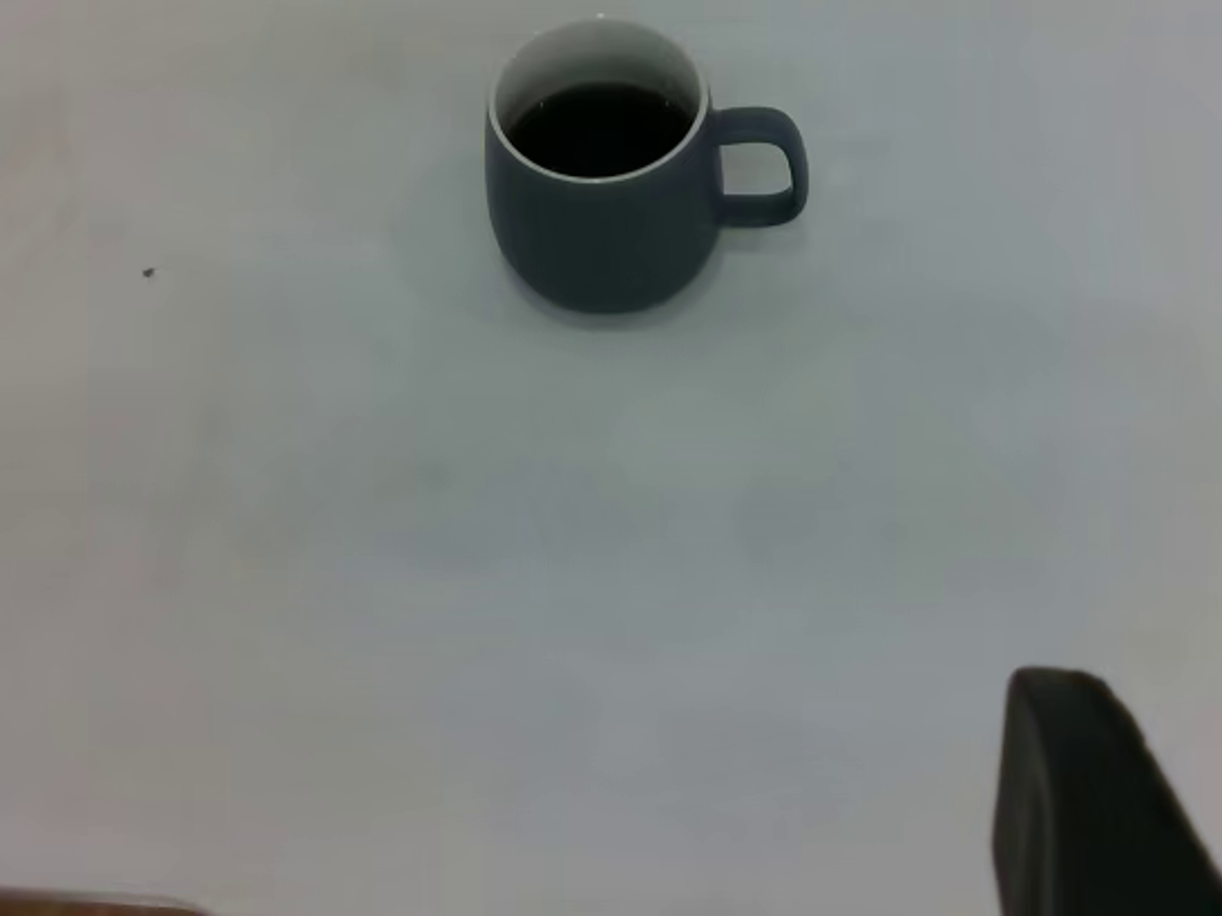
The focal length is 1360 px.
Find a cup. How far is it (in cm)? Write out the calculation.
Location: (597, 99)
Edges: (550, 32), (698, 268)
Size in the image = √((698 − 550)² + (268 − 32)²) = 279 px
True size ≈ 11.1 cm
Distance = focal length × true size ÷ size in the image = 1360 × 11.1 ÷ 279 = 54.1 cm
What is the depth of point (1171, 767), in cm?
48.2
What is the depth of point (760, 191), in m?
0.60
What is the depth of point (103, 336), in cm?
55.9
